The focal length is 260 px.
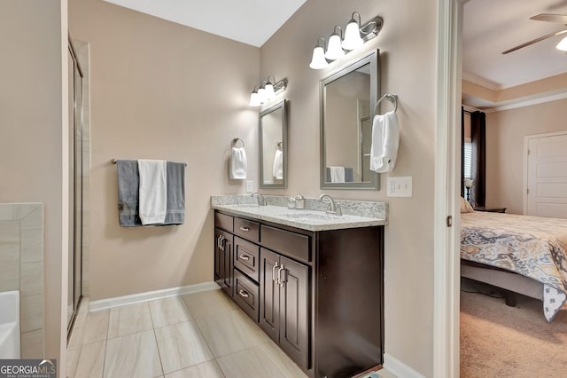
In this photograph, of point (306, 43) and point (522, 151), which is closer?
point (306, 43)

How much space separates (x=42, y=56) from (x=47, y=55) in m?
0.02

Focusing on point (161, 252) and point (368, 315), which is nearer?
point (368, 315)

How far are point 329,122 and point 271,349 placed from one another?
1695 mm

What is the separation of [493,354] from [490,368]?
0.64 feet

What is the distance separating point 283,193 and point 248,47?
1769mm

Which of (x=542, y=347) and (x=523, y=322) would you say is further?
(x=523, y=322)

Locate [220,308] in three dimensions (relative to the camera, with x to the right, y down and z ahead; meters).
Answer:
(-0.57, 1.06, 2.35)

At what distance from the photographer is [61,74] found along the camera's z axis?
1024mm

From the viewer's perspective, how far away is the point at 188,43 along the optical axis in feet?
8.88

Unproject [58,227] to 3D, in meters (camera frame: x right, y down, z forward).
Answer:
(-0.88, 0.15, 1.03)

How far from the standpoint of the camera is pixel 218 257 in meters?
2.71

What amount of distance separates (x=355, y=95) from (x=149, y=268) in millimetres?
2390

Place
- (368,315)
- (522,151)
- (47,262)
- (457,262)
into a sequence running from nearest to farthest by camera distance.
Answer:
(47,262) < (457,262) < (368,315) < (522,151)

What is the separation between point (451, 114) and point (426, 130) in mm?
132

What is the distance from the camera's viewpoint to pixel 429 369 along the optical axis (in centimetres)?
138

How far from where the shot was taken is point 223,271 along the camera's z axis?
2557mm

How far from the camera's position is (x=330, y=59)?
192 cm

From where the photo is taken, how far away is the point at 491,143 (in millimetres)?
5086

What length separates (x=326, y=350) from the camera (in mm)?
1424

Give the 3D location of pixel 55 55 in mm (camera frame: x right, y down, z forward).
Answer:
(-874, -511, 1008)

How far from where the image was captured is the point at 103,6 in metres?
2.33

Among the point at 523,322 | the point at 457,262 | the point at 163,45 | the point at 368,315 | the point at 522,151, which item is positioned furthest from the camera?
the point at 522,151
